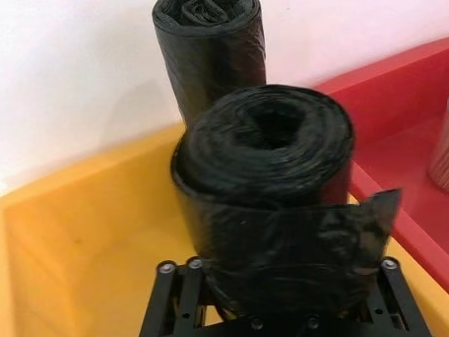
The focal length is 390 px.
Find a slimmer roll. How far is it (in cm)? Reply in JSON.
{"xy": [211, 33], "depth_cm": 14.0}
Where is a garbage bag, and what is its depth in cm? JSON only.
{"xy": [265, 176], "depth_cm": 9.0}
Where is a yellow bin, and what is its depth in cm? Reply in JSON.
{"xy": [56, 256], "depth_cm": 25.5}
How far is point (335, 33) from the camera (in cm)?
26.6
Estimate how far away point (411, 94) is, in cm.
31.3
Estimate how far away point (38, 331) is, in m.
0.196
